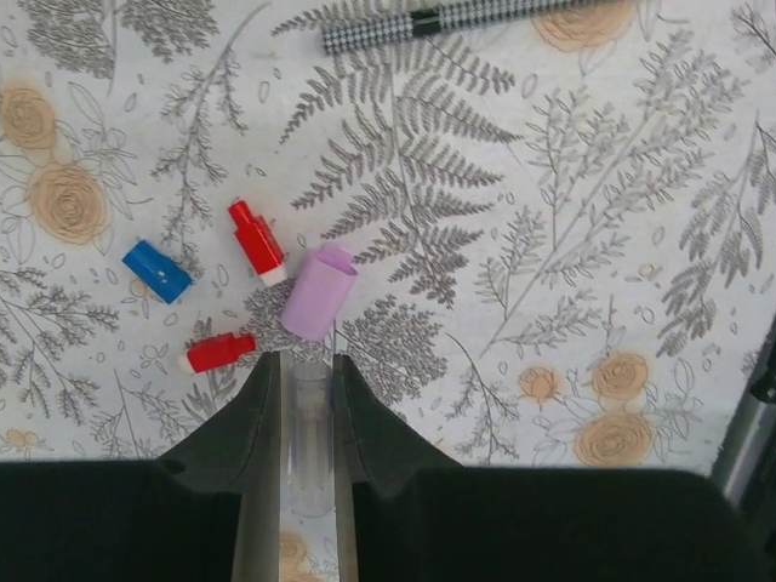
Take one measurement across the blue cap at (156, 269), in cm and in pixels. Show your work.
Actual size ≈ 3.0 cm
Edges: (134, 248), (182, 293)
Apparent size = sqrt((182 - 134)^2 + (293 - 248)^2) = 66 px
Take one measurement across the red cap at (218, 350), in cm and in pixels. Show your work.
Actual size ≈ 3.6 cm
Edges: (187, 360), (255, 340)
Apparent size = sqrt((255 - 187)^2 + (360 - 340)^2) = 71 px
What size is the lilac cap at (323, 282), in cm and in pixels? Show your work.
Actual size ≈ 4.5 cm
Edges: (298, 334), (341, 248)
Apparent size = sqrt((341 - 298)^2 + (334 - 248)^2) = 96 px
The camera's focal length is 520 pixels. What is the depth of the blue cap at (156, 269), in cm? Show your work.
Depth = focal length * actual size / apparent size = 520 * 3.0 / 66 = 23.6 cm
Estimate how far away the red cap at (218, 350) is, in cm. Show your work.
Depth = focal length * actual size / apparent size = 520 * 3.6 / 71 = 26.4 cm
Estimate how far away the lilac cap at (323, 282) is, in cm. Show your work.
Depth = focal length * actual size / apparent size = 520 * 4.5 / 96 = 24.4 cm
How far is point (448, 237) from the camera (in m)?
0.239
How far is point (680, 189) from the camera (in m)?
0.221
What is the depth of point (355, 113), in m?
0.220
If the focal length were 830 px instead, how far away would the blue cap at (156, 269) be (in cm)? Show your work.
Depth = focal length * actual size / apparent size = 830 * 3.0 / 66 = 37.7 cm
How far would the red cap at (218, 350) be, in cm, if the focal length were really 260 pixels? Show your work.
Depth = focal length * actual size / apparent size = 260 * 3.6 / 71 = 13.2 cm
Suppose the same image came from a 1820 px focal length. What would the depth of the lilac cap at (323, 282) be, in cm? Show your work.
Depth = focal length * actual size / apparent size = 1820 * 4.5 / 96 = 85.3 cm
